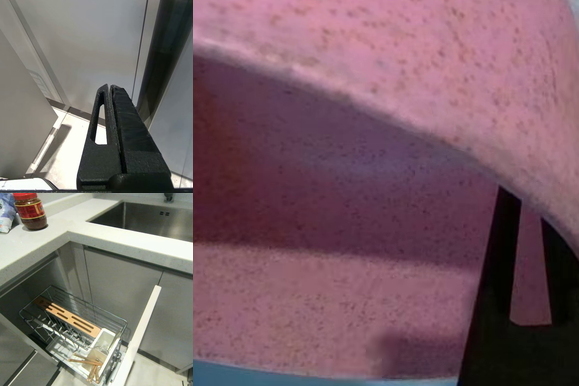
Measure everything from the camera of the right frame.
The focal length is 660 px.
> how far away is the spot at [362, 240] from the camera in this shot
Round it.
Looks like 0.20 meters.
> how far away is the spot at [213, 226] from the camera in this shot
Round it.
Looks like 0.19 meters.
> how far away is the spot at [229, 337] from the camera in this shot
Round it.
Looks like 0.19 meters.
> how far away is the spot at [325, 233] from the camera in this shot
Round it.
Looks like 0.20 meters.
